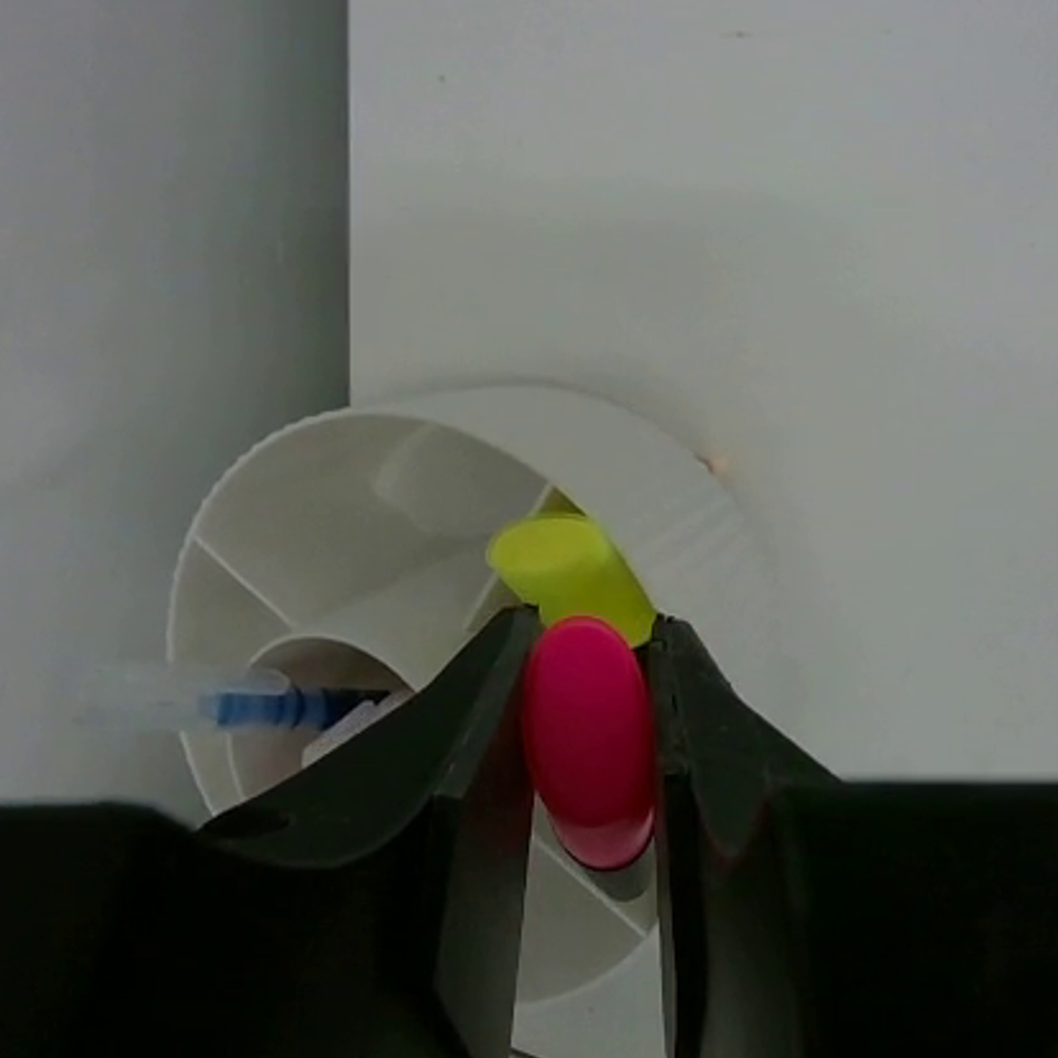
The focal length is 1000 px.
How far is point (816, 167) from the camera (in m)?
0.261
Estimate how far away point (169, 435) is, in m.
0.373
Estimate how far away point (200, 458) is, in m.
0.387
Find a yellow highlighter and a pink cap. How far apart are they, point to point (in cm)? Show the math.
Yellow highlighter: pixel (555, 560), depth ~ 19.4 cm
Pink cap: pixel (589, 719), depth ~ 13.0 cm
Gap in the image plane ~ 2.0 cm
Depth gap = 19.4 - 13.0 = 6.4 cm
Distance = sqrt(gap in the image plane**2 + depth gap**2) = sqrt(2.0**2 + 6.4**2) = 6.7 cm
